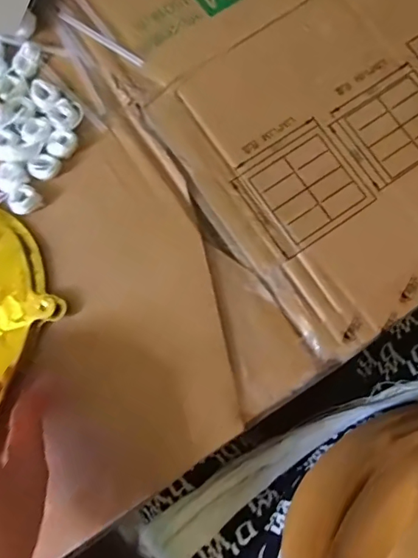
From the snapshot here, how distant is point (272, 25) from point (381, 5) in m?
0.091

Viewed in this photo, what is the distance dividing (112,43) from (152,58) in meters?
0.034

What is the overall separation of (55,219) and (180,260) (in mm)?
95

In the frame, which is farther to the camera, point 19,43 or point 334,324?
point 19,43

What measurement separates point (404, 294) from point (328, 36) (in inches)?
8.48

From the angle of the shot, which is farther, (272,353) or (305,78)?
(305,78)

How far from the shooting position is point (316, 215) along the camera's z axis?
35.3 cm

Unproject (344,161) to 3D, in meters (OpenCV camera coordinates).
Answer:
(0.104, -0.090, 0.360)

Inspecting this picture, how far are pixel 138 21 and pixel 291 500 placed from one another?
1.461 ft

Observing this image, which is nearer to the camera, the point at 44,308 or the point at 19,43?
the point at 44,308

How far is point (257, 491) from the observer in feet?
1.646

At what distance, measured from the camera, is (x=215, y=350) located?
13.51 inches

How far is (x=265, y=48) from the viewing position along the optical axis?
38.2cm

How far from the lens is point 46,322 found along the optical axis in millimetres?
344

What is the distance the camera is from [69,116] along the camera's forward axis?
14.84 inches

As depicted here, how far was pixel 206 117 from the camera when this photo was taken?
1.228ft

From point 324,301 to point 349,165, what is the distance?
106 mm

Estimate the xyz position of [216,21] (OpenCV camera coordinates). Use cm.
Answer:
(0.8, -20.7, 39.0)

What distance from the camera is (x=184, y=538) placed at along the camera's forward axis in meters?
0.496

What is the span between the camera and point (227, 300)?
0.349 meters

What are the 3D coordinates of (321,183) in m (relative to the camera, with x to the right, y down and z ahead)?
(0.086, -0.072, 0.358)
